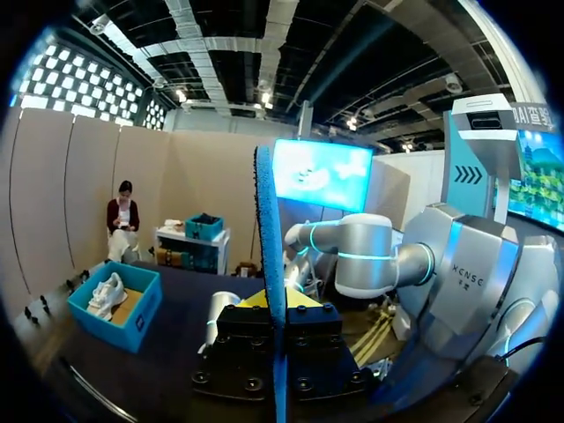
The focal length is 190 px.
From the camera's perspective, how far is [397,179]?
236.9cm

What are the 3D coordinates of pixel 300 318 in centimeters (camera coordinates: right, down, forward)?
(1.0, 4.8, 7.7)

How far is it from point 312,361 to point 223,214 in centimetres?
244.1

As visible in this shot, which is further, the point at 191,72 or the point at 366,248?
the point at 191,72

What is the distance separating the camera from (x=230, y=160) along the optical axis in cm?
225.7

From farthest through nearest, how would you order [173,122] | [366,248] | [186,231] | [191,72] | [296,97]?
[173,122] > [296,97] > [191,72] > [186,231] > [366,248]

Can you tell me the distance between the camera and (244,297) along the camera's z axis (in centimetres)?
88.2

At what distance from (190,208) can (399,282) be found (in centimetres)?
253.0

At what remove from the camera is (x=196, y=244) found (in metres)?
1.76

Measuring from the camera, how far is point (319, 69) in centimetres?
385.6

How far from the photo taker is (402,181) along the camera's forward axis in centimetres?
241.7

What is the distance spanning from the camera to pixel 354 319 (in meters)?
1.82

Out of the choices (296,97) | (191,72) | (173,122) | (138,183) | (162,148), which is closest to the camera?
(138,183)

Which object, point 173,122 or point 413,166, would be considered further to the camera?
point 173,122

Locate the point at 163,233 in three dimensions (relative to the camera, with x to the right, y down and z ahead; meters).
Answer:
(-1.202, 0.186, 1.642)

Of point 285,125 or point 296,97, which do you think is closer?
point 296,97

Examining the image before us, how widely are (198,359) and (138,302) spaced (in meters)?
0.28

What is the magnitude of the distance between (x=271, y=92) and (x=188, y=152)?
4531 millimetres

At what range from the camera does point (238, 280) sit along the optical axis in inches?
40.75

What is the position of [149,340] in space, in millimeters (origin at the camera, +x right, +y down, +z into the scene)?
(-472, 450, 430)

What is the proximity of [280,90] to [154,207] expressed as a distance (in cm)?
559.7

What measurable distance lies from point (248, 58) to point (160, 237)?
4.85 m

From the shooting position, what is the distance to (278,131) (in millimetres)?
6921
